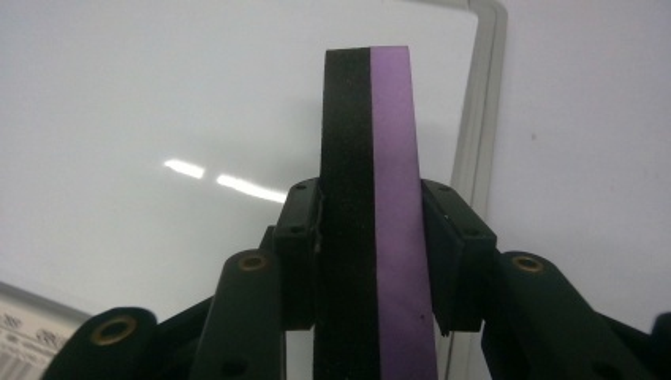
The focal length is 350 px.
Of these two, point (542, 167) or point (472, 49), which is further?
point (472, 49)

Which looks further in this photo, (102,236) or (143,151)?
(143,151)

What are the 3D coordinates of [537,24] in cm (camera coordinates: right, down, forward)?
(13.5, -11.0, 22.7)

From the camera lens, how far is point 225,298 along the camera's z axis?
60 mm

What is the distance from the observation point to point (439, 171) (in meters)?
0.168

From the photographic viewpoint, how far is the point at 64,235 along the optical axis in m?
0.154

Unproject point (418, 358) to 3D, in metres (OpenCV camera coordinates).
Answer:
(0.019, 0.038, 0.078)

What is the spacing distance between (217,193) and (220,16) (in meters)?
0.128

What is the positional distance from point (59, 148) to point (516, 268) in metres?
0.211

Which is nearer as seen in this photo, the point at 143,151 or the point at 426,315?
the point at 426,315

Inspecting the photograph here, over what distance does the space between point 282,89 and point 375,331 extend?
14.9 centimetres

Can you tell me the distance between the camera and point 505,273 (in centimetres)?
6.6

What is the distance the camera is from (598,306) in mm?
146

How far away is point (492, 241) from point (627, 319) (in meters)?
0.124

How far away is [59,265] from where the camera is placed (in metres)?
0.148

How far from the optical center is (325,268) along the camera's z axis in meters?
0.085

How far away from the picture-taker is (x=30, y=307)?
5.25 inches

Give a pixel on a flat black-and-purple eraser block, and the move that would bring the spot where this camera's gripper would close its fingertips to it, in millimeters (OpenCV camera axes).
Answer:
(372, 159), offset (2, -15, -16)
